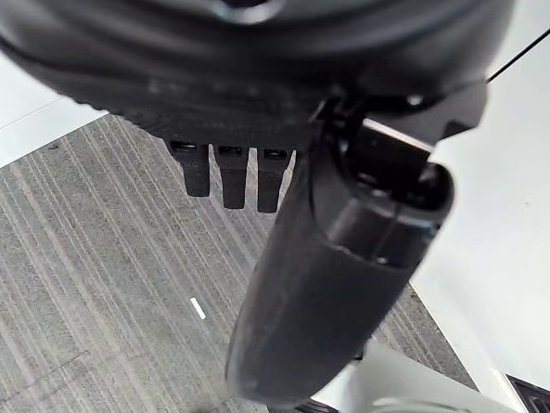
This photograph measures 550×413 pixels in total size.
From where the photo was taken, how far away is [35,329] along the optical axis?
0.586m

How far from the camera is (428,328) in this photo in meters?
0.636

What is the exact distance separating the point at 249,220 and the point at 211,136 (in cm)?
58.1

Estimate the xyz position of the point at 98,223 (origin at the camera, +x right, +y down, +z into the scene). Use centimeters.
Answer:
(-38.9, 3.8, 62.7)

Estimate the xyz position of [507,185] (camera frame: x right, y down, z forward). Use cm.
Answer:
(25.9, -2.4, 31.0)

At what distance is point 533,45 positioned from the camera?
22.0 centimetres

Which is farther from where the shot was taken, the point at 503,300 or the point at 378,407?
the point at 503,300

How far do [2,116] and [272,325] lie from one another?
0.713m

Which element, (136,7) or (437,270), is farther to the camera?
(437,270)

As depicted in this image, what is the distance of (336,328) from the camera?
6.2cm

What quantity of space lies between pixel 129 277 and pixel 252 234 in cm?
28.2

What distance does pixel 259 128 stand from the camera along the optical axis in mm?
67

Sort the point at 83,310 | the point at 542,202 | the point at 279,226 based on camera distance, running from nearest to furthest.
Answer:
the point at 279,226 < the point at 542,202 < the point at 83,310

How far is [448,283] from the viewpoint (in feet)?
1.736

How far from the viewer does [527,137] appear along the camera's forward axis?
10.40 inches

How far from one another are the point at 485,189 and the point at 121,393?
74.5 centimetres

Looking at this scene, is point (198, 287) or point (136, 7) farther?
point (198, 287)

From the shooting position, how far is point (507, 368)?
498 mm

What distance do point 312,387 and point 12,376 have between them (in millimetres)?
801

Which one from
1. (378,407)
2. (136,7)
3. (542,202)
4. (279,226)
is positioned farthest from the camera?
(542,202)

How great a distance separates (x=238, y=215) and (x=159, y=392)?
1.331 feet

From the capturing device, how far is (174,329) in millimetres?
605

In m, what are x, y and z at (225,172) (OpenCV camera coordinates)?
(-0.026, -0.018, 0.148)
